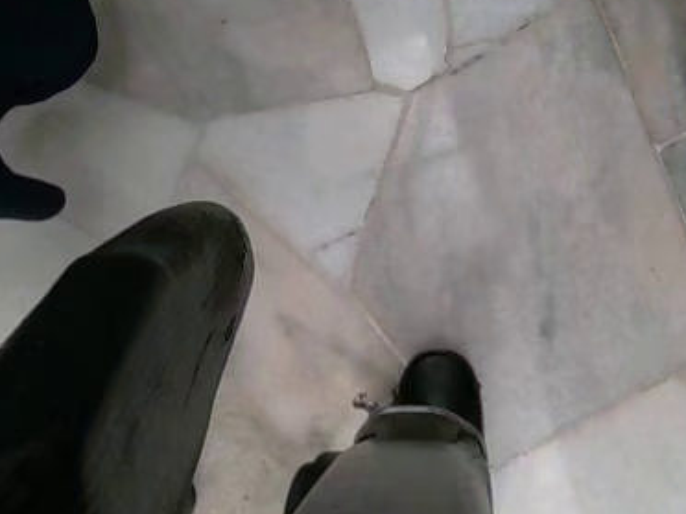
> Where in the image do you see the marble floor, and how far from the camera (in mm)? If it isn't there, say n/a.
<511, 179>, 613 mm
